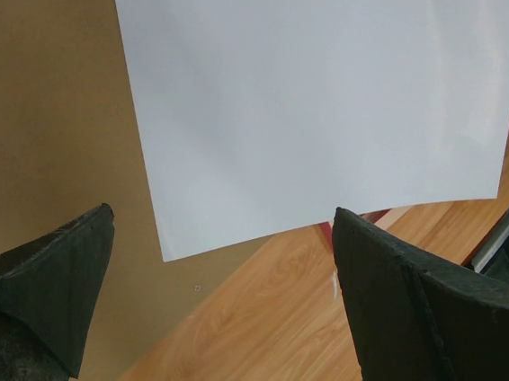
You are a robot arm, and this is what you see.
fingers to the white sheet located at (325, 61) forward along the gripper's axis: 0.207 m
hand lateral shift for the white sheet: Right by 0.089 m
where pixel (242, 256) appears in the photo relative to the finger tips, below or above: Below
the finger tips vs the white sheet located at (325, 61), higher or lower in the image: Lower
